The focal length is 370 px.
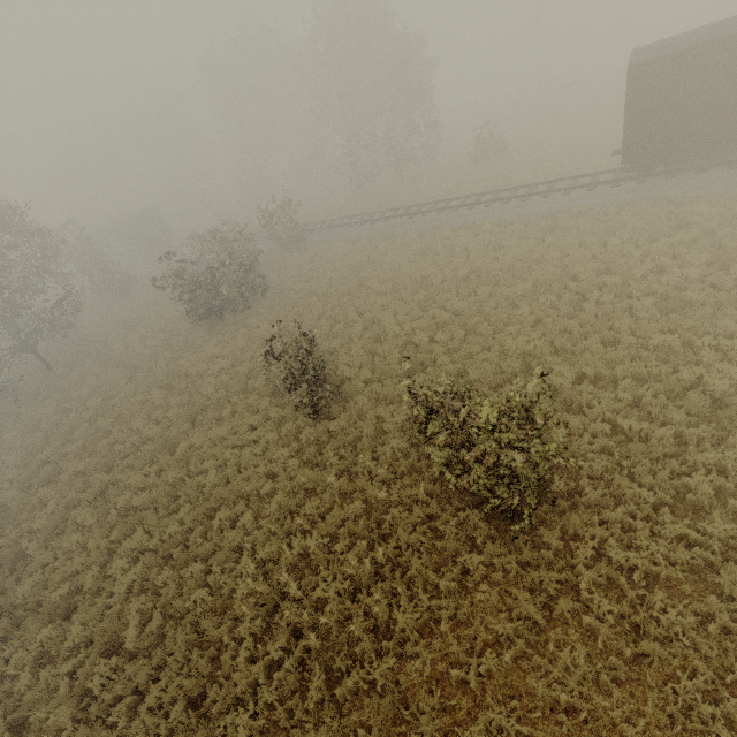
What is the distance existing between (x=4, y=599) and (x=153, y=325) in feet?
59.7

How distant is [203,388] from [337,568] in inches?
450

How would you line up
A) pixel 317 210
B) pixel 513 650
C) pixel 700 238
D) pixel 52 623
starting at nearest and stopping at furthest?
pixel 513 650
pixel 52 623
pixel 700 238
pixel 317 210

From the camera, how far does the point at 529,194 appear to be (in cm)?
2031

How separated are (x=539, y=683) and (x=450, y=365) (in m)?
8.12

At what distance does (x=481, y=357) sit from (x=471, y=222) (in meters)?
12.0

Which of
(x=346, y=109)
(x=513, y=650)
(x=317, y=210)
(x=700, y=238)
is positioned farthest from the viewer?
(x=317, y=210)

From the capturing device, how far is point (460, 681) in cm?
652

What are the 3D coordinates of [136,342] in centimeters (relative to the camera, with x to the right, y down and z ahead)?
(-1593, -178, 2530)

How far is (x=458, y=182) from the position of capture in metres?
28.3

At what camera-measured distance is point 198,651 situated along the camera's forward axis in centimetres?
825

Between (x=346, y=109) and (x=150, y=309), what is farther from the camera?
(x=346, y=109)

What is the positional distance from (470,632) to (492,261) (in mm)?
14780

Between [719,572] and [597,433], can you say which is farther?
[597,433]

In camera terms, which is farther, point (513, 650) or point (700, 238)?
point (700, 238)

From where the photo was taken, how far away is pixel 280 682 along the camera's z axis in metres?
7.32

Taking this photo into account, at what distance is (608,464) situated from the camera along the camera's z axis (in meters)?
8.24

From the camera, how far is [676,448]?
26.1 feet
